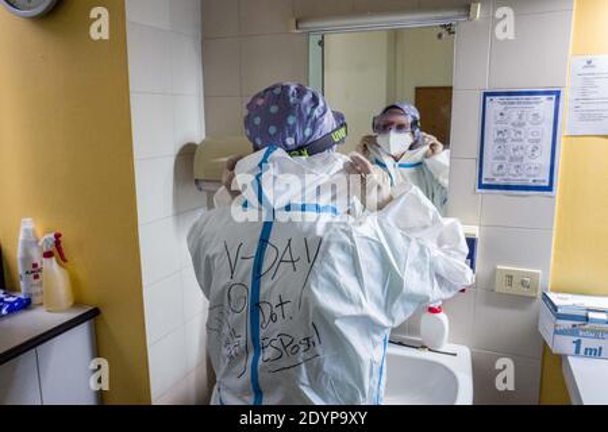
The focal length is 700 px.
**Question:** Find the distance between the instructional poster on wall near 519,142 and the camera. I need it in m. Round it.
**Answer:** 1.95 m

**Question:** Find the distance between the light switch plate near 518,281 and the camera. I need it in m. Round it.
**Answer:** 2.00 m

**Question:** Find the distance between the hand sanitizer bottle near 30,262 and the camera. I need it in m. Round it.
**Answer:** 2.16 m

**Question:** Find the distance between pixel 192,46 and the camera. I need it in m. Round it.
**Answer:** 2.23 m

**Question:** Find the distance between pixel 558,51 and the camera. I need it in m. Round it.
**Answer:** 1.88 m

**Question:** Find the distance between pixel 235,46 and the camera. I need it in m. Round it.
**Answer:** 2.23 m

